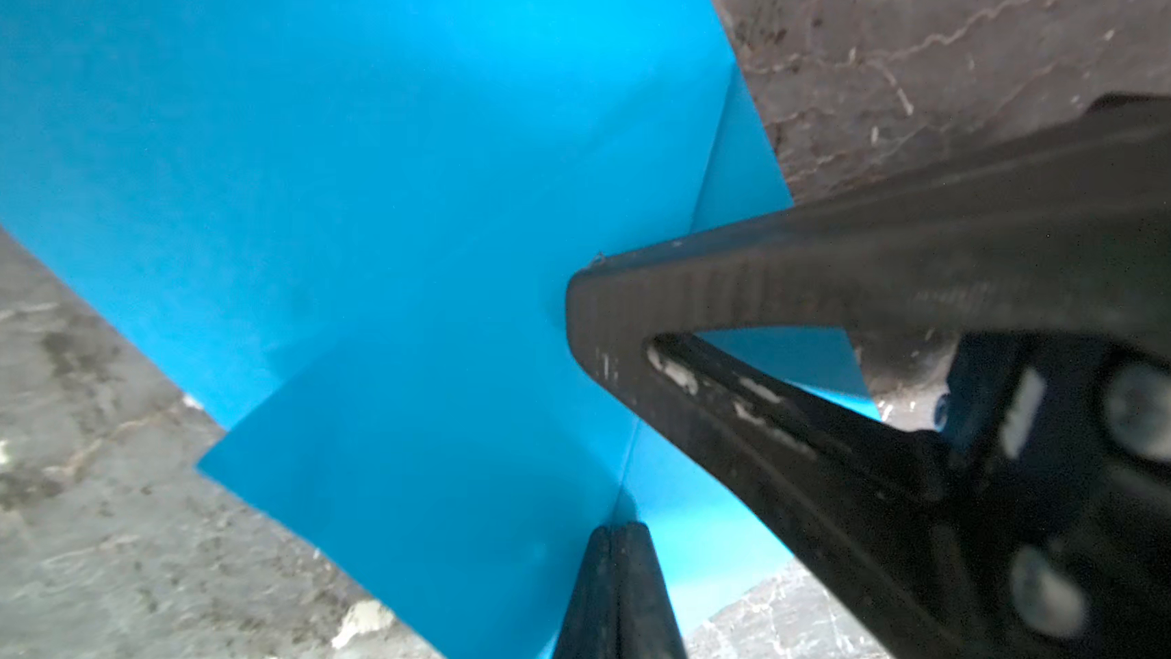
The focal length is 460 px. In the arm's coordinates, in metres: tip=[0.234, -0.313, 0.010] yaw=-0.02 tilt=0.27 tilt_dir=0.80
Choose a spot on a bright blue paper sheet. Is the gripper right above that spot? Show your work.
Bright blue paper sheet: pixel (317, 126)
Where the gripper would land: (613, 553)
Error right in the picture ≈ -0.045 m
Error up in the picture ≈ 0.078 m
Picture right, in the arm's axes = (cos(yaw), sin(yaw)) = (cos(-0.02), sin(-0.02)) = (1.000, -0.020)
Picture up, in the arm's axes = (-sin(yaw), cos(yaw)) = (0.020, 1.000)
Move = error right * picture right + error up * picture up = -0.045 * (1.000, -0.020) + 0.078 * (0.020, 1.000) = (-0.043, 0.079) m
New position = tip + move = (0.234, -0.313) + (-0.043, 0.079) = (0.191, -0.234) m
Distance to move = sqrt((-0.043)^2 + 0.079^2) = 0.090 m
Lined up (within 0.02 m)? 0.090 >= 0.02, so no
